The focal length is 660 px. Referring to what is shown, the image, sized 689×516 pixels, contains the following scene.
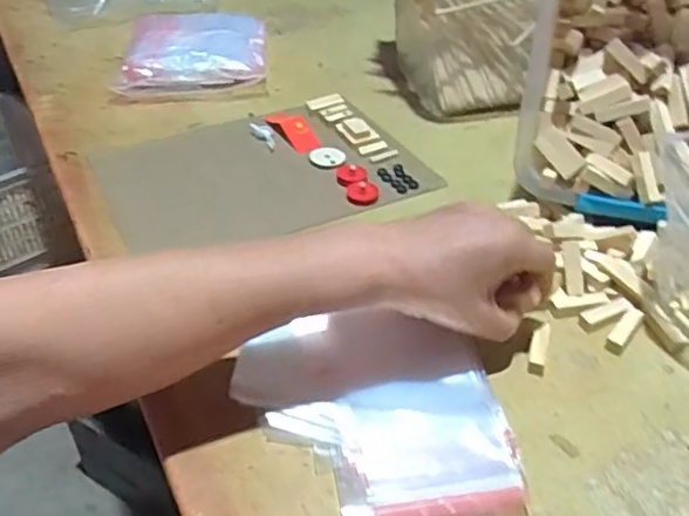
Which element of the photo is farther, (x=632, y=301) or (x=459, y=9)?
(x=459, y=9)

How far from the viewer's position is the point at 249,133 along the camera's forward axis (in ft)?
2.233

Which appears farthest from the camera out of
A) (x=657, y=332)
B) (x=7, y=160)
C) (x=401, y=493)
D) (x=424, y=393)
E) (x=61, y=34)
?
(x=7, y=160)

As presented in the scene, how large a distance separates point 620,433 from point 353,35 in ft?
2.177

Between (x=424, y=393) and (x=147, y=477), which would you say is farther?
(x=147, y=477)

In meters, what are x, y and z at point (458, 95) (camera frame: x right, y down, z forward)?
(0.122, -0.173, 0.702)

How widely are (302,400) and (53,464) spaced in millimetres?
954

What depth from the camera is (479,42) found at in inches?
27.62

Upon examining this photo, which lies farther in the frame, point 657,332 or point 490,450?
point 657,332

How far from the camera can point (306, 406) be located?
398 millimetres

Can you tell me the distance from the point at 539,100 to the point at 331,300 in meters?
0.288

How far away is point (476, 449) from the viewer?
0.366 m

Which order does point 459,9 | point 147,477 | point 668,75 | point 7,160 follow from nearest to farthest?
1. point 668,75
2. point 459,9
3. point 147,477
4. point 7,160

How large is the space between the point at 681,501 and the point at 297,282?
24.0 cm

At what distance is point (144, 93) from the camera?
734 millimetres

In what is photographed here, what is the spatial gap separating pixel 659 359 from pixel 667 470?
85 millimetres

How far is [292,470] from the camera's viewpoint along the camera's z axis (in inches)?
14.54

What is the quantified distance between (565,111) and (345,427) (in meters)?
0.319

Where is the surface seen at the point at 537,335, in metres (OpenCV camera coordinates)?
(0.129, 0.052, 0.442)

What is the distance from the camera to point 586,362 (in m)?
0.435

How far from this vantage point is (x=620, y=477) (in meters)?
0.368

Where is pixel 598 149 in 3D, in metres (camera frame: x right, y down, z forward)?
(0.205, -0.088, 0.532)

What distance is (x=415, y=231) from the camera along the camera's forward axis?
1.247ft
